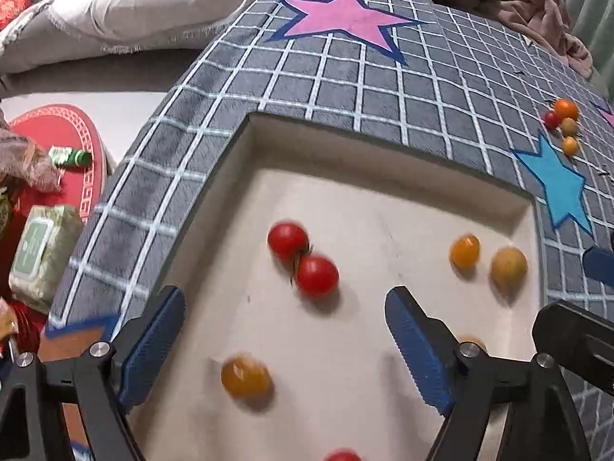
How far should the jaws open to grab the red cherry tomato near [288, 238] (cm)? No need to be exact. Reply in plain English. The width of the red cherry tomato near [288, 238] is 2 centimeters.
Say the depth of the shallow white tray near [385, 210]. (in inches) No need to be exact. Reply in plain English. The camera is separated from the shallow white tray near [385, 210] by 7 inches.
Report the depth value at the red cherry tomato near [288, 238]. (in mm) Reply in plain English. The red cherry tomato near [288, 238] is at a depth of 151 millimeters.
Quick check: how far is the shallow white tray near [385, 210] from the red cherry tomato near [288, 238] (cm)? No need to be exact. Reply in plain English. Measured in 3D, the distance from the shallow white tray near [385, 210] to the red cherry tomato near [288, 238] is 7 centimeters.
